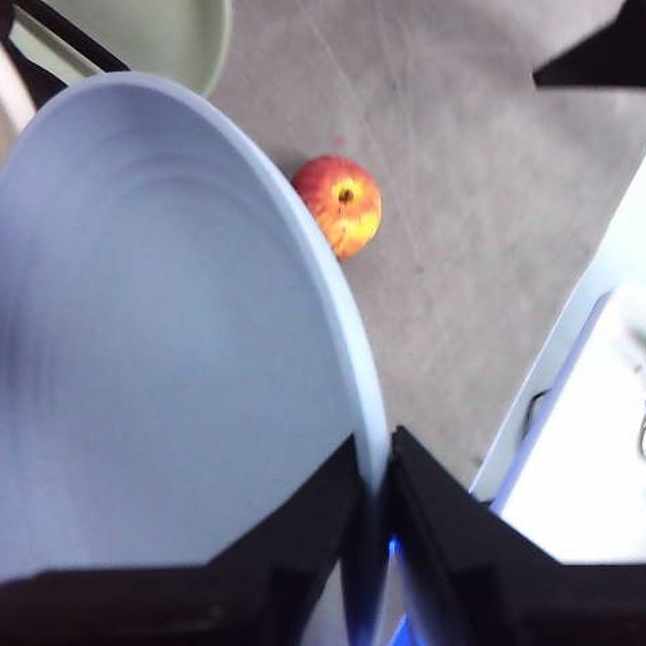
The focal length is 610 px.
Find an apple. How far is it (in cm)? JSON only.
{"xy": [338, 191], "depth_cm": 42.8}
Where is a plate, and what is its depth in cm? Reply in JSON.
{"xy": [168, 360], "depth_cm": 19.0}
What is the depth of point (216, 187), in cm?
16.5
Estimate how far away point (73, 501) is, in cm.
21.4
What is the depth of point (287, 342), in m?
0.16
